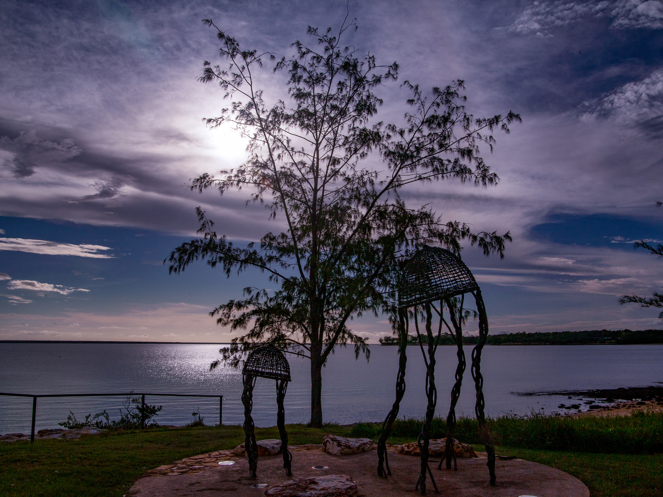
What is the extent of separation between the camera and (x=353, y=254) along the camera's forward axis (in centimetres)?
1325

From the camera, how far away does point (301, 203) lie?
1496 centimetres

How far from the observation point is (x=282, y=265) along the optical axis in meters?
14.4

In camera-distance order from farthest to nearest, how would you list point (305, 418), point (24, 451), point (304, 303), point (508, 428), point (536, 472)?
point (305, 418) → point (304, 303) → point (508, 428) → point (24, 451) → point (536, 472)

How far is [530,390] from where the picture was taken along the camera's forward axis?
1940 inches

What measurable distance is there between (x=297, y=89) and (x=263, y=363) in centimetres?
1071

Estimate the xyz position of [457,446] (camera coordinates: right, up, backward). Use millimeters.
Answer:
(2471, -3873, -8293)

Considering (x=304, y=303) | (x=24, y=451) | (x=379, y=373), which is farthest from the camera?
(x=379, y=373)

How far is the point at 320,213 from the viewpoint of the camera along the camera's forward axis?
14335 millimetres

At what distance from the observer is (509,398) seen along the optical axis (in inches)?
1635

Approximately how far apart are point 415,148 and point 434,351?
31.0 ft

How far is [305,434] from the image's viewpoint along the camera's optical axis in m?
11.1

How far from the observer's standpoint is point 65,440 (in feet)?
33.2

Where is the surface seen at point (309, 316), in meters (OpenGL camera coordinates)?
(-0.73, -2.23, -13.84)

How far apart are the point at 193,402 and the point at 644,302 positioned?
131 ft

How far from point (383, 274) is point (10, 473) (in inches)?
383

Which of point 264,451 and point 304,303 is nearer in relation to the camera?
point 264,451

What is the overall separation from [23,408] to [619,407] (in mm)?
47023

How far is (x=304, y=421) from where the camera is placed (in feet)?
90.4

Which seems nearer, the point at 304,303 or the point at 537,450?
the point at 537,450

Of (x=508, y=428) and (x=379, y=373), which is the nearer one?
(x=508, y=428)

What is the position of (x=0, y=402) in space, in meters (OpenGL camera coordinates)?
(-31.31, -14.54, -40.03)

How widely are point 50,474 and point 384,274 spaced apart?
933 cm
